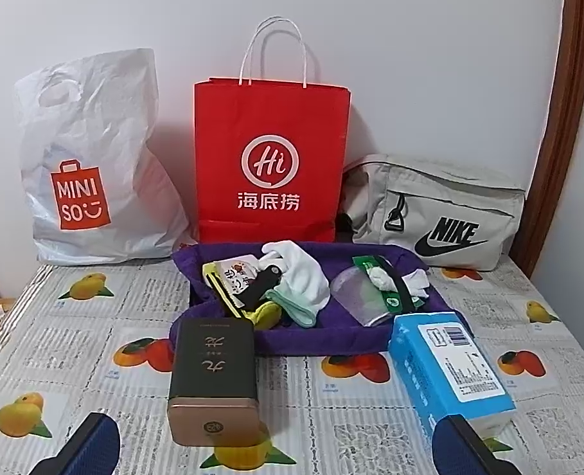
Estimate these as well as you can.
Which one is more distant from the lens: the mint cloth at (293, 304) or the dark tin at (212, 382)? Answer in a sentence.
Comparing the dark tin at (212, 382) and the mint cloth at (293, 304), the more distant object is the mint cloth.
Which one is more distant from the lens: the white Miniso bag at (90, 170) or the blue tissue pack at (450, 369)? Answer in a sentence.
Comparing the blue tissue pack at (450, 369) and the white Miniso bag at (90, 170), the more distant object is the white Miniso bag.
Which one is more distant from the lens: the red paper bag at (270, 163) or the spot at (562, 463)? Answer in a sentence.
Comparing the spot at (562, 463) and the red paper bag at (270, 163), the more distant object is the red paper bag at (270, 163).
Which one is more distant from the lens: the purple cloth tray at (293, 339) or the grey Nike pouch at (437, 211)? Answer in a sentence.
Comparing the grey Nike pouch at (437, 211) and the purple cloth tray at (293, 339), the more distant object is the grey Nike pouch.
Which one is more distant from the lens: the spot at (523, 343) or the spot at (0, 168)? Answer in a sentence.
Comparing the spot at (0, 168) and the spot at (523, 343), the more distant object is the spot at (0, 168).
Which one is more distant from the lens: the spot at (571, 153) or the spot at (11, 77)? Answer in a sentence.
Comparing the spot at (11, 77) and the spot at (571, 153), the more distant object is the spot at (571, 153).
